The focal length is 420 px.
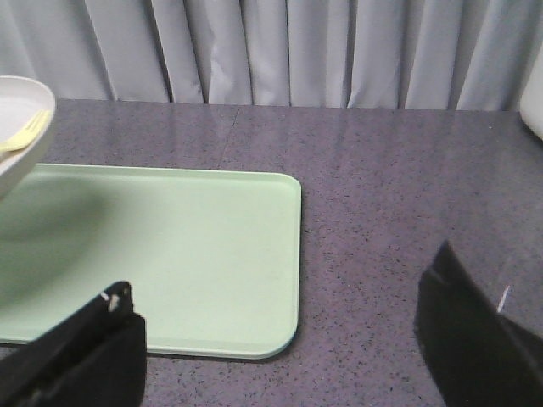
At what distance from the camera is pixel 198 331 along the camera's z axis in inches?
13.77

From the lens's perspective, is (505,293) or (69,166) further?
(69,166)

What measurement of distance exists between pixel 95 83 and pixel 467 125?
65.6cm

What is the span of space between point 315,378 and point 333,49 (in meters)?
0.535

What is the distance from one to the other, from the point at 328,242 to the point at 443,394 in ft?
1.122

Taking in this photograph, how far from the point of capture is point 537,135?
0.611 meters

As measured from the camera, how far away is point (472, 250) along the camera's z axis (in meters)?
0.431

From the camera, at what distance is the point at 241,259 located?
41.8 centimetres

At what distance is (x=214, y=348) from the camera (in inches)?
13.08

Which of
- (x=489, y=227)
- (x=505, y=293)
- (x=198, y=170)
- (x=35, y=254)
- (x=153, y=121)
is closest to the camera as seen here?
(x=505, y=293)

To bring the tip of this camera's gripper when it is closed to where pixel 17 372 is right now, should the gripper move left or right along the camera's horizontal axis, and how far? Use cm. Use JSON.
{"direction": "left", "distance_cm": 4.6}

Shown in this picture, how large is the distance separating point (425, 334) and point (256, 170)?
0.464m

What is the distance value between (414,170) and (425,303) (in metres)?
0.483

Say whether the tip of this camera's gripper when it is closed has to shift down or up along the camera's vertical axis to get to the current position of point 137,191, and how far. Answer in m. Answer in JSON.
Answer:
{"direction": "up", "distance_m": 0.035}

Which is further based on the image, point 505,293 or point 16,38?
point 16,38

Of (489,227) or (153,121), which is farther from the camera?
(153,121)

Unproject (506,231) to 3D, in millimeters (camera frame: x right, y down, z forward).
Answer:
(256, 41, 455)

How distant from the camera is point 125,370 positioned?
0.104 m

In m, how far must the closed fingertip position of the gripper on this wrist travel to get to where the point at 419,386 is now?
0.247

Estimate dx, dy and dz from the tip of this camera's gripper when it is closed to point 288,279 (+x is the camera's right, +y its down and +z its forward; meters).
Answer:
(0.016, 0.050, 0.280)

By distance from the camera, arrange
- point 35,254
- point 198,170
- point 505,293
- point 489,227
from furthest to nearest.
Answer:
1. point 198,170
2. point 489,227
3. point 35,254
4. point 505,293

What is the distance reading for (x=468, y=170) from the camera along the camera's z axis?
0.562 meters

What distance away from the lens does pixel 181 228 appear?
1.497 feet

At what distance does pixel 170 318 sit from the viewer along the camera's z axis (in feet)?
1.184

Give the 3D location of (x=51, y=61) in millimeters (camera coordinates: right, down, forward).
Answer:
(-394, -239, 763)

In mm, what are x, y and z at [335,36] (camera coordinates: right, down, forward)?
(108, -254, 677)

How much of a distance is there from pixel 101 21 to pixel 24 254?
0.454m
